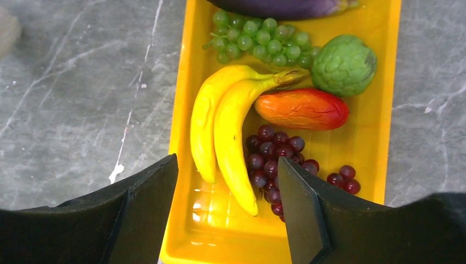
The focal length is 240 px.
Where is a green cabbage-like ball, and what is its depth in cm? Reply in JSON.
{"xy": [345, 60], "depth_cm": 25.9}
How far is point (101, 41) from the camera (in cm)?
35.6
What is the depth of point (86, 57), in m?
0.356
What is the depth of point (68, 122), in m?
0.354
